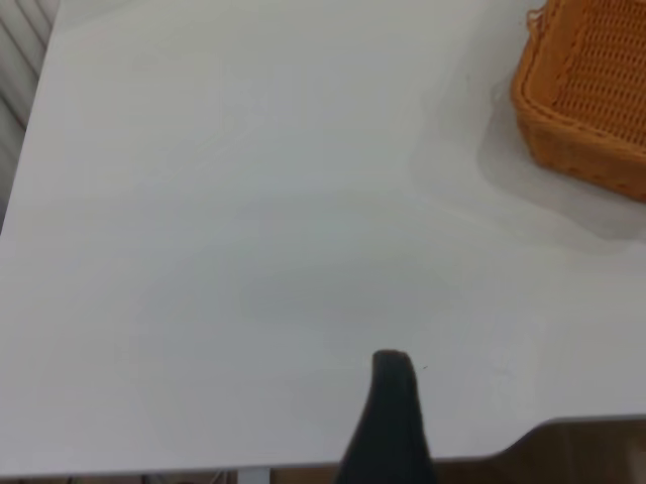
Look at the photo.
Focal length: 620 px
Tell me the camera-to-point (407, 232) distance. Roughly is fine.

Around 532 mm.

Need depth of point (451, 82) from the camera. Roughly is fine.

606 mm, roughly.

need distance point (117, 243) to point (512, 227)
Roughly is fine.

340 mm or so.

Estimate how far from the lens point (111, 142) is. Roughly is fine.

Roughly 587 mm from the viewpoint.

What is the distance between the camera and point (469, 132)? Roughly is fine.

That's 578 mm.

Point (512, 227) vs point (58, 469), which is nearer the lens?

Point (58, 469) is closer to the camera.

